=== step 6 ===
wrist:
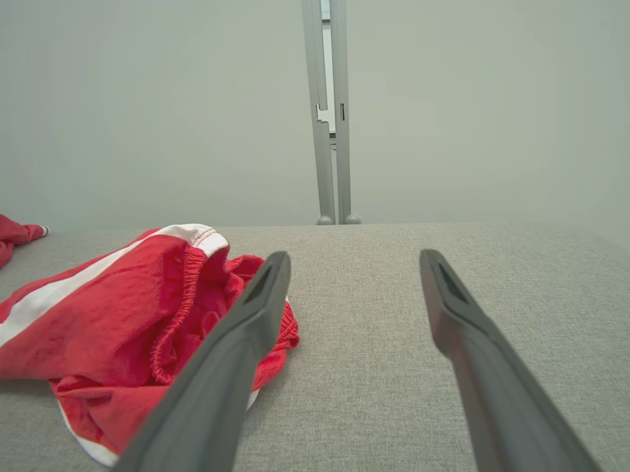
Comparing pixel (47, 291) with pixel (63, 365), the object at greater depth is pixel (47, 291).
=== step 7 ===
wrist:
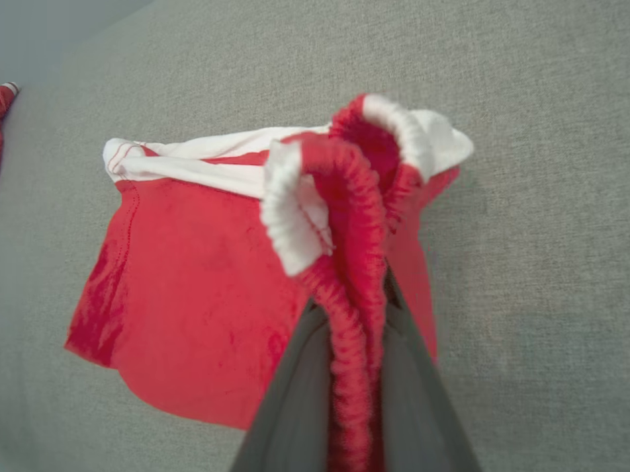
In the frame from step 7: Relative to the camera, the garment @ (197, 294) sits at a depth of 20 cm.
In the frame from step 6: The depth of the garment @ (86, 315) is 21 cm.
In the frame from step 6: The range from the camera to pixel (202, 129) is 75 cm.
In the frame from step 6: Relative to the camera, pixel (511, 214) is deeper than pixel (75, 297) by 54 cm.
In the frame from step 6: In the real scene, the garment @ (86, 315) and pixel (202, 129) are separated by 62 cm, point to point.
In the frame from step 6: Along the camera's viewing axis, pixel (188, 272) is 24 cm out.
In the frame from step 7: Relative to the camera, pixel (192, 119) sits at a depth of 25 cm.
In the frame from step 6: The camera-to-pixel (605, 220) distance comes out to 74 cm.
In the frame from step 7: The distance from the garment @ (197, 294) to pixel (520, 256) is 18 cm.
